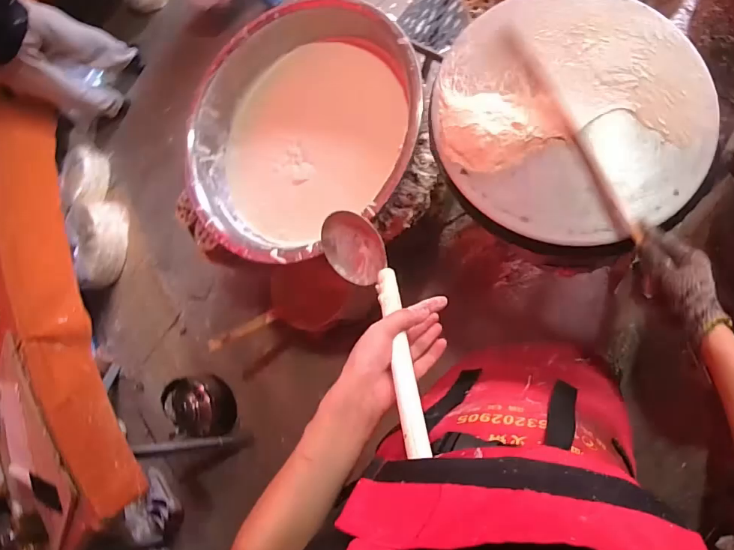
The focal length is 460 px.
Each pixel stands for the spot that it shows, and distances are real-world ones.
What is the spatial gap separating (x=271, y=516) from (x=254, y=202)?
704 mm

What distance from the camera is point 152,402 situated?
176.4cm

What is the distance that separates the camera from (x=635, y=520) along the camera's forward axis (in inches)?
8.61

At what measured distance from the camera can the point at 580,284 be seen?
4.003 ft

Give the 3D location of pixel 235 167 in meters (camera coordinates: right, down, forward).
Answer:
(-0.305, -0.230, 0.992)

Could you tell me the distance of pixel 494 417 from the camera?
0.444 m

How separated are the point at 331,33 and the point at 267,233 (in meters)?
0.414

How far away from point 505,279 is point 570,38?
873mm

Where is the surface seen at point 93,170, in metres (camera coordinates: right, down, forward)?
(-1.301, -0.430, 1.824)

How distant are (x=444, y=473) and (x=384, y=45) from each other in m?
0.734

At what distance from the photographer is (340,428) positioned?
39.5 cm

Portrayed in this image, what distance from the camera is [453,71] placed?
571 millimetres

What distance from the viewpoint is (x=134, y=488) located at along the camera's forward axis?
98.9 cm

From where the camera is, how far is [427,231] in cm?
139.1

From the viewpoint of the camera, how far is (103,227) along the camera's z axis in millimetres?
1752

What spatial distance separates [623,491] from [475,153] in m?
0.418

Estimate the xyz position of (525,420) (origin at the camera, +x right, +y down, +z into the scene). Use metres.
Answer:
(0.154, 0.151, 0.434)

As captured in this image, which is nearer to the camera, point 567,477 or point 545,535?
point 545,535

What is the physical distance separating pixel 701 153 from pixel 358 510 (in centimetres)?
53.2
